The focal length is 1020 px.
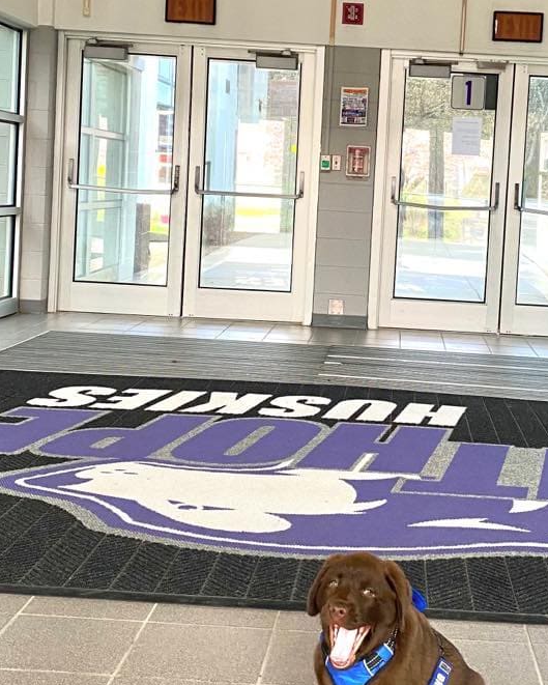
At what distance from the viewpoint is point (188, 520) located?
3.34 metres

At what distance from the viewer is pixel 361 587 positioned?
1737 millimetres

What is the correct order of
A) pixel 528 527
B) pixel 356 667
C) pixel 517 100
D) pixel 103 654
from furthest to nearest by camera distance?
pixel 517 100 → pixel 528 527 → pixel 103 654 → pixel 356 667

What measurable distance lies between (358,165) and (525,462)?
3875mm

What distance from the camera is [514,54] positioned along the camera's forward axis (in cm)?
733

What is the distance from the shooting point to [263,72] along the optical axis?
25.0ft

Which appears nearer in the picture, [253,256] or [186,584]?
[186,584]

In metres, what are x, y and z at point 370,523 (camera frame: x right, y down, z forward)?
(0.31, 0.58, 3.34)

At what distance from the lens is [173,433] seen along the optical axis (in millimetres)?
4424

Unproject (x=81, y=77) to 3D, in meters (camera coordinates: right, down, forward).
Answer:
(-1.47, -2.03, 7.82)

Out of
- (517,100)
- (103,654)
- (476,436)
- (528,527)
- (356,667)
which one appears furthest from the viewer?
(517,100)

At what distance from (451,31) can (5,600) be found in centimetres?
581

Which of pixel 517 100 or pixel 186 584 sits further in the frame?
pixel 517 100

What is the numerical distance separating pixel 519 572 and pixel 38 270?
5.67 meters

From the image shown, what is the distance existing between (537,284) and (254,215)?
2.23m

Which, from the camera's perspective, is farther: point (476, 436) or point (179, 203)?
point (179, 203)

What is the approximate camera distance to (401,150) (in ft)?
24.8

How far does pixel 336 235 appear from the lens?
7622 mm

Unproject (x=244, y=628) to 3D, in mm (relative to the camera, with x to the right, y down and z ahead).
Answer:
(-66, 697, 2593)

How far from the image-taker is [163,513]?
341 centimetres

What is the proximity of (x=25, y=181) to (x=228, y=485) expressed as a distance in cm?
477

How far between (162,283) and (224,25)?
2.01 meters

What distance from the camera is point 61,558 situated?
3013 mm
